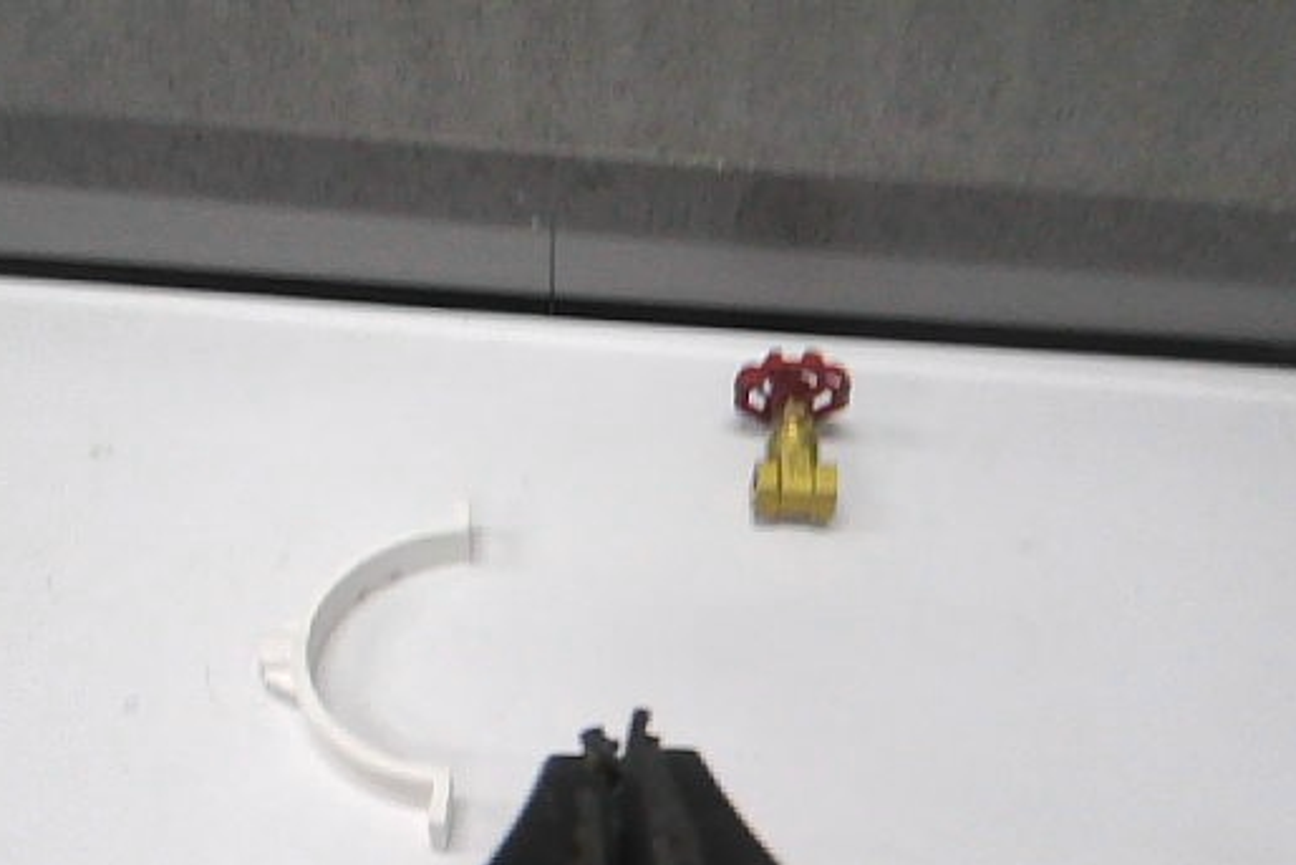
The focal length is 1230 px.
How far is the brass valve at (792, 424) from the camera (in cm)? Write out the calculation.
Real size: about 7.1 cm
Endpoints: (792, 361), (792, 518)
Size in the image = 518 - 361 = 157 px
Depth = focal length * real size / size in the image = 1230 * 7.1 / 157 = 55.6 cm
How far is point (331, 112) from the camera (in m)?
0.557
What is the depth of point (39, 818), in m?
0.419
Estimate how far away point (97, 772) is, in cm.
43.2
